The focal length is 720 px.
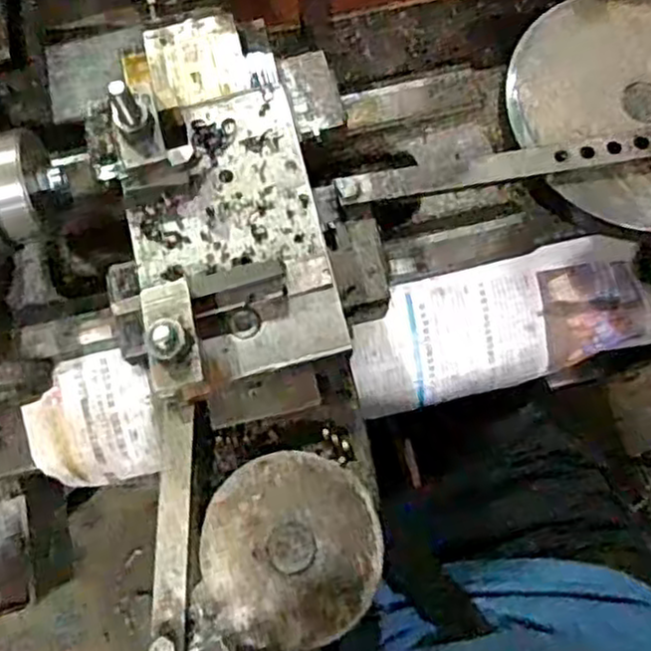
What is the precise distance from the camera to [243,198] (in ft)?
1.395

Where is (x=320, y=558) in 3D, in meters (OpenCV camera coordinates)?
(-0.004, 0.124, 0.411)

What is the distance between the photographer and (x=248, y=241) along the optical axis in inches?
16.56

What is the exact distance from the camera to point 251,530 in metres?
0.416

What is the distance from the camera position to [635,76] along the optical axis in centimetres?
50.1

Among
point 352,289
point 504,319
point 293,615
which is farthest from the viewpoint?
point 504,319

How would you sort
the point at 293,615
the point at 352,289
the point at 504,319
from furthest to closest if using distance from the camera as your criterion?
the point at 504,319, the point at 352,289, the point at 293,615

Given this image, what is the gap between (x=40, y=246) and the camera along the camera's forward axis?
1.713 feet

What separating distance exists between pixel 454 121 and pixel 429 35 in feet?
0.591

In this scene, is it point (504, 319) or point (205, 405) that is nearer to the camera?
point (205, 405)

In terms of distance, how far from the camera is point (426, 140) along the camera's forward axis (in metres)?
0.538

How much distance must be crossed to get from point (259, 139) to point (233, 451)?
193mm

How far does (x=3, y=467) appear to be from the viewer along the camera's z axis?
2.004 ft

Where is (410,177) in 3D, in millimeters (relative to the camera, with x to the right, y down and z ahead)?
(56, -101, 476)

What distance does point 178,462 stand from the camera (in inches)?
16.35

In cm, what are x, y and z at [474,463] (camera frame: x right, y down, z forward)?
(11.9, 10.7, 60.8)

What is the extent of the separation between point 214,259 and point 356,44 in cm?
36.0

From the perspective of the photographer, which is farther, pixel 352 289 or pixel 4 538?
pixel 4 538

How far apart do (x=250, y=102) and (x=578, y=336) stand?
32.9cm

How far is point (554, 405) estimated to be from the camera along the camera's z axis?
626 mm

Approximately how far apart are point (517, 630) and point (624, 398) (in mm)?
802

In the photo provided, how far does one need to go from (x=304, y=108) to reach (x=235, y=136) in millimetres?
89

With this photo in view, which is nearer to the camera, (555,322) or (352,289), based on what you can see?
(352,289)
